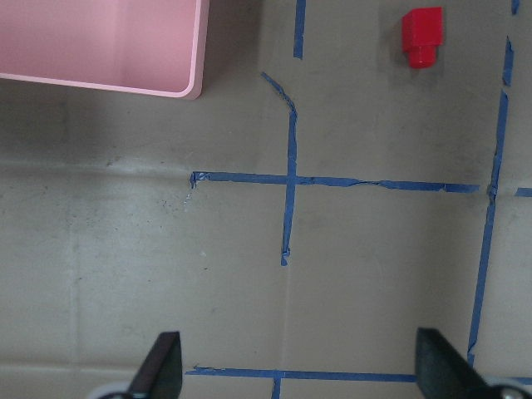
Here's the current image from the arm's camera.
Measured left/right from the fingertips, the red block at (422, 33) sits 14.6 cm right.
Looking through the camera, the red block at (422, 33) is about 39.5 cm away.
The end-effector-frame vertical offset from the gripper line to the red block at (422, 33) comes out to 20.0 cm up.
